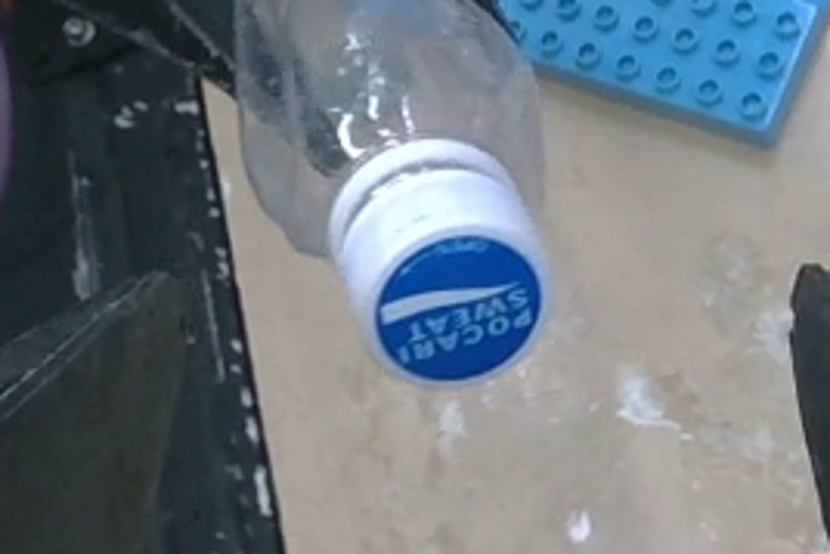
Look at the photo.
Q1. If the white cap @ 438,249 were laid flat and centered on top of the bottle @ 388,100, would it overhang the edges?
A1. no

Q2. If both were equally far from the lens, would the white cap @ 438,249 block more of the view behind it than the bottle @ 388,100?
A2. no

